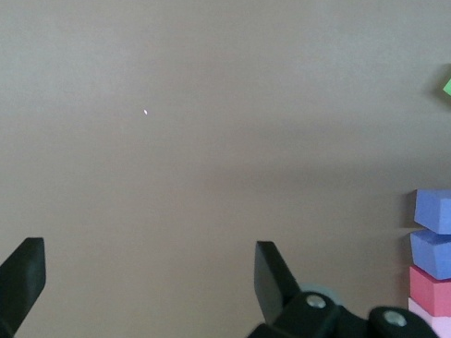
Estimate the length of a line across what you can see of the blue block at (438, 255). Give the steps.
Physical size ≈ 7.1 cm
Endpoints: (438, 235), (438, 279)
Size in pixels = 279 - 235 = 44 px
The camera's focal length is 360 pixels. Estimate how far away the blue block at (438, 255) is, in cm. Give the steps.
Distance from the camera = focal length × physical size / size in pixels = 360 × 7.1 / 44 = 58.1 cm
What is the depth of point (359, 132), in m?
0.624
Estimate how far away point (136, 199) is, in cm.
63.4
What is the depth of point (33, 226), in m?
0.638
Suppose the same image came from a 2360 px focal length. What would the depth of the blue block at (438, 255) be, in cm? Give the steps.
Distance from the camera = focal length × physical size / size in pixels = 2360 × 7.1 / 44 = 380.8 cm
